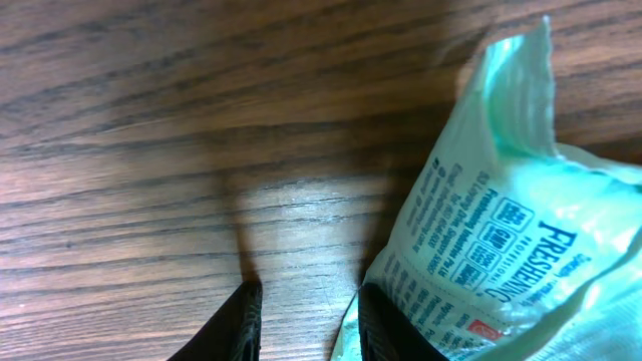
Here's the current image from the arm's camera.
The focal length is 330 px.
Input: What planar nudge makes the fingers point straight at the packet at (518,226)? (Unit: centimetres) Just the number. Positive means right and down.
Output: [4.0, -3.6]
